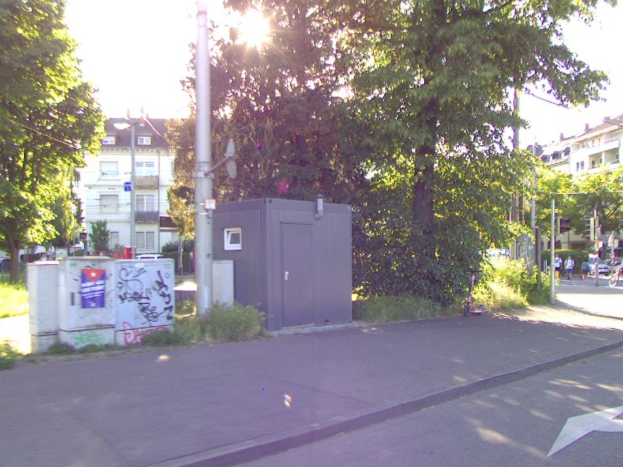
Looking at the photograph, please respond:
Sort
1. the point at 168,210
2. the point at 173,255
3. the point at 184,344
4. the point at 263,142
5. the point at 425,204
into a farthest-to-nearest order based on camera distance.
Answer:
the point at 168,210 → the point at 425,204 → the point at 263,142 → the point at 173,255 → the point at 184,344

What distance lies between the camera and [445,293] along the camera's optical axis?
15700 mm

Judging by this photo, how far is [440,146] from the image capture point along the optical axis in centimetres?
1763

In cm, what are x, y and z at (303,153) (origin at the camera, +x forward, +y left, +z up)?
(1591, 25, 212)

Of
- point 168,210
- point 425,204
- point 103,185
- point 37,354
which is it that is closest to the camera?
point 37,354

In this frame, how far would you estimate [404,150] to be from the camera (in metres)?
15.3

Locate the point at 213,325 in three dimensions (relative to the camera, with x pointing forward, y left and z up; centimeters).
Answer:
(994, 174, -156)

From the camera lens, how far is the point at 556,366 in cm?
851

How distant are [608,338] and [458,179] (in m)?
6.97

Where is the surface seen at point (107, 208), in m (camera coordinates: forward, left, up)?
(60.90, 22.26, 2.64)

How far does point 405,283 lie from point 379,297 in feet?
5.74

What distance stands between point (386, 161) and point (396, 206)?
2.03 meters

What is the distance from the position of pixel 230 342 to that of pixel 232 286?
2647 mm

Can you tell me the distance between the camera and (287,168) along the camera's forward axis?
612 inches

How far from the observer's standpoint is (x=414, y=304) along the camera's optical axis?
14.7 m

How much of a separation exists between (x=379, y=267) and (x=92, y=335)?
952 centimetres

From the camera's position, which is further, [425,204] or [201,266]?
[425,204]

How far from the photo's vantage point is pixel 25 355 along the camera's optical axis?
7.67 metres

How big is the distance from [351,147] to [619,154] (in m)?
72.9

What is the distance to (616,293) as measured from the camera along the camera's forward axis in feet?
79.5

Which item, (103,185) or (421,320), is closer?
(421,320)

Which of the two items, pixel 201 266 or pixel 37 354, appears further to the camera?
pixel 201 266

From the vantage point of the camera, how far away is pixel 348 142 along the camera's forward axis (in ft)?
50.8
